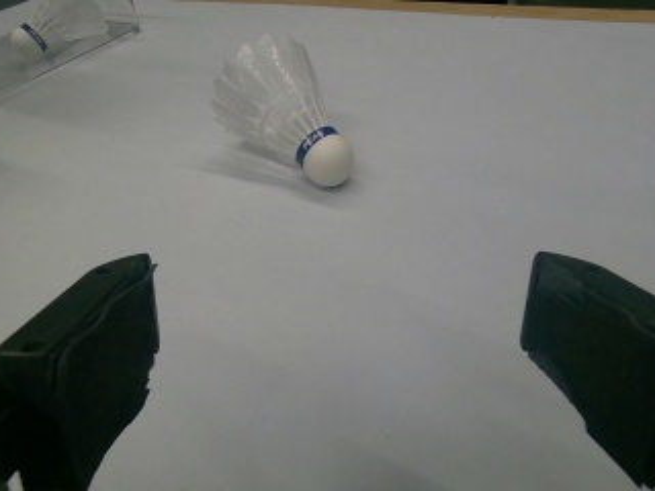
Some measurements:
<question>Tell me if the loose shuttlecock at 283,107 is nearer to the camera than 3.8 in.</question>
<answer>Nope</answer>
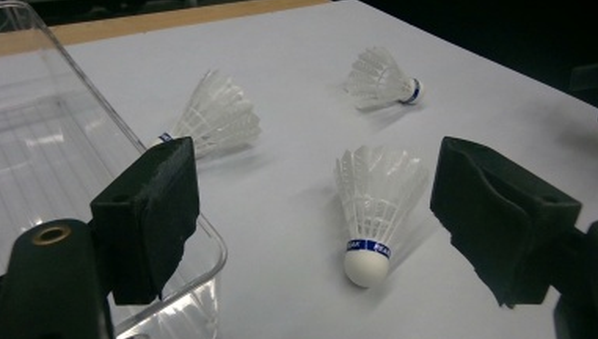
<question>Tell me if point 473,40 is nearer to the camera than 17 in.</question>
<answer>Nope</answer>
